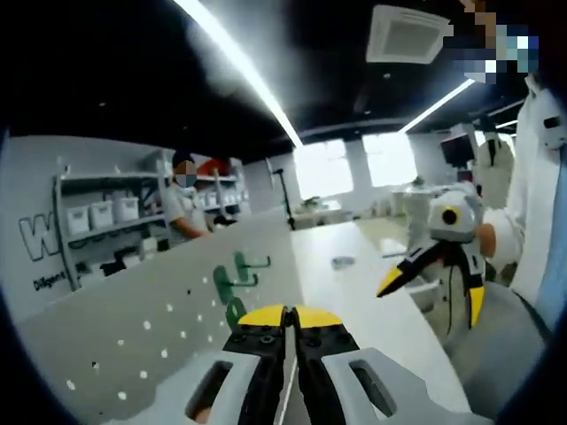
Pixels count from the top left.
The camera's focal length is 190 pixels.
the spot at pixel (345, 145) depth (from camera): 495.0 cm
